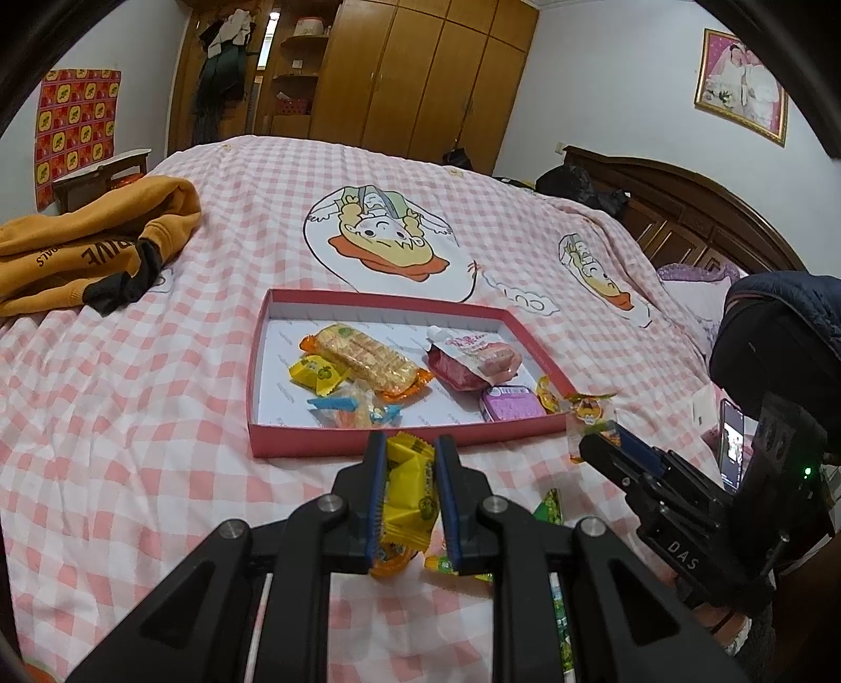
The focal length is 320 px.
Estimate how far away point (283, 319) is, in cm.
30.9
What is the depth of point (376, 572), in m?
0.144
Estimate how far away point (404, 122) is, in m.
2.071
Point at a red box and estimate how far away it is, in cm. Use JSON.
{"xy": [281, 427], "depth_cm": 17.2}
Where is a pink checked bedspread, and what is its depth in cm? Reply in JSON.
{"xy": [173, 356], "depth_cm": 20.9}
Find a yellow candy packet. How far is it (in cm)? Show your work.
Position in the image: (316, 373)
Opposite edges: (309, 388), (325, 359)
Size in pixels = √((325 - 309)² + (388 - 359)²) = 33 px
Physical size ≈ 2.6 cm
Depth = focal length × physical size / size in pixels = 320 × 2.6 / 33 = 25.2 cm
